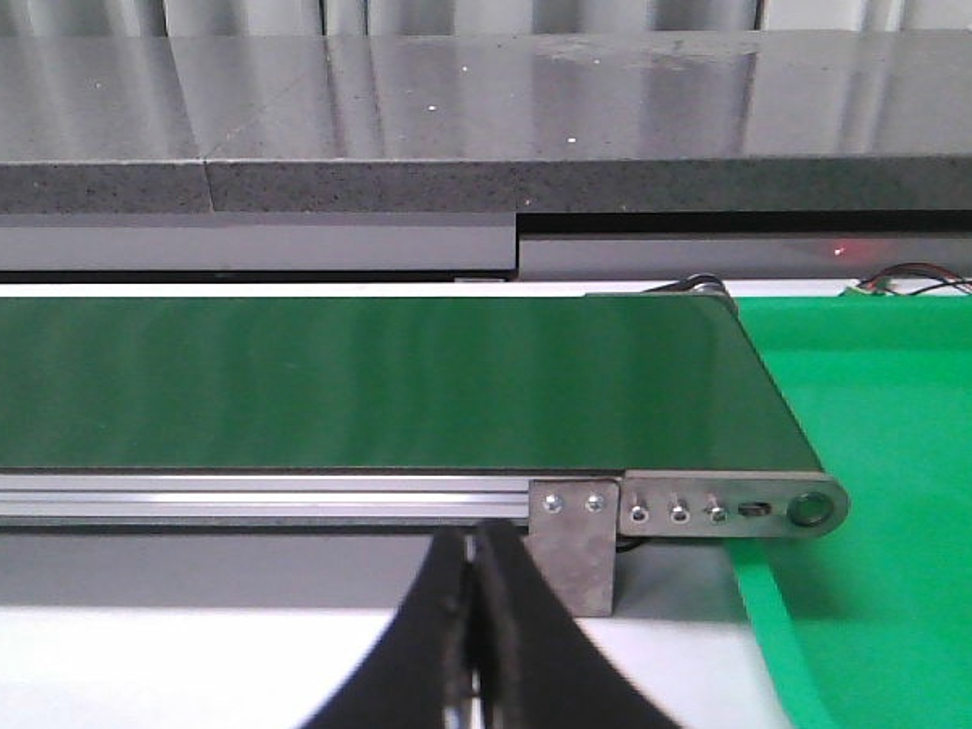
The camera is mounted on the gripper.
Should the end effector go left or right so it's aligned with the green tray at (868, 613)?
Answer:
Right for the green tray at (868, 613).
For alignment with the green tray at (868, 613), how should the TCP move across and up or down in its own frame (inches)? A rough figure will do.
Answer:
It's 6 in right and 5 in down.
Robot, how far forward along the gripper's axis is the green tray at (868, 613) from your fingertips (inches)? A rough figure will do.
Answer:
Around 7 in to go.
